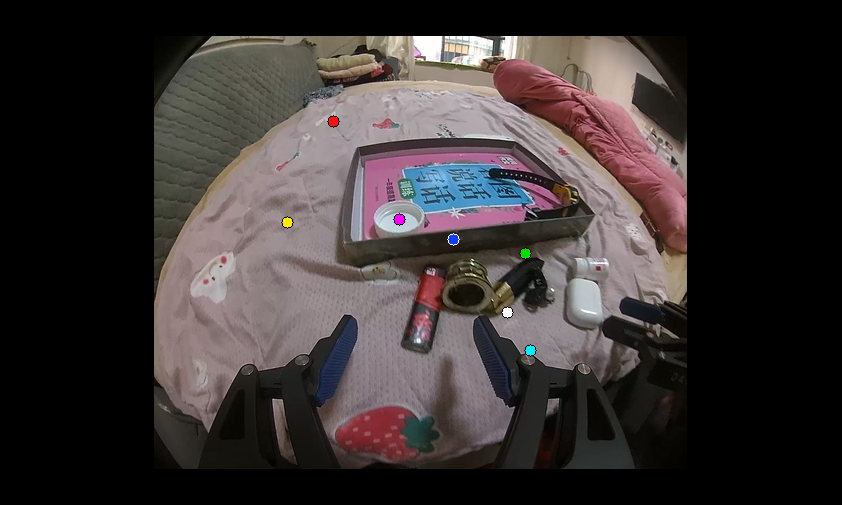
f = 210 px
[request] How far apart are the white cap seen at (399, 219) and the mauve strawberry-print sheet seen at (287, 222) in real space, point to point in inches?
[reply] My estimate is 6.0 inches.
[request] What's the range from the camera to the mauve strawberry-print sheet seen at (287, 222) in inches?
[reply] Approximately 8.9 inches.
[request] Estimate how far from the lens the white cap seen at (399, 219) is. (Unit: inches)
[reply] 7.9 inches from the camera.
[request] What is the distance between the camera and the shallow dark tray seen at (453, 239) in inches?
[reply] 7.0 inches, roughly.
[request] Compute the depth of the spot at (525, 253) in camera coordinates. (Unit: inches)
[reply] About 7.9 inches from the camera.
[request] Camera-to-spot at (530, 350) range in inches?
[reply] Estimated at 5.6 inches.
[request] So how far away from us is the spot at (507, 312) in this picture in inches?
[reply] Close to 6.6 inches.
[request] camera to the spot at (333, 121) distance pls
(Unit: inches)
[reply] The camera is 17.9 inches from the spot at (333, 121).
